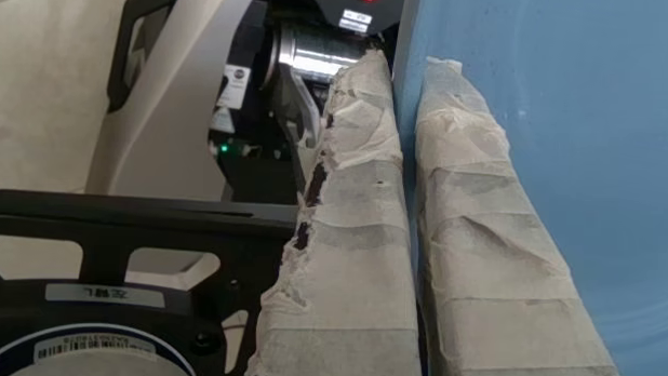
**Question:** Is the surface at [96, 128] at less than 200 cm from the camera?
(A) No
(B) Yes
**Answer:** B

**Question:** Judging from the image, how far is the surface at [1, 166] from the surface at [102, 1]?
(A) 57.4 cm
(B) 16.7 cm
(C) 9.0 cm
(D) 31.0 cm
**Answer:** D

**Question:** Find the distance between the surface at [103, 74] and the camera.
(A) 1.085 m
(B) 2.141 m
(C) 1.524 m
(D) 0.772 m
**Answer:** A

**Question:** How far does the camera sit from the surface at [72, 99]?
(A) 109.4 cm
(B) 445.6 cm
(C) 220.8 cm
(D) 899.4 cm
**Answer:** A

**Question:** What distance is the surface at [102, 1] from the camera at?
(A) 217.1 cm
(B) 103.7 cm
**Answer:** B

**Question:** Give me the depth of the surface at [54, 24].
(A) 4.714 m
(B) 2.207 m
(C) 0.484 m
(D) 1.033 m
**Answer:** D

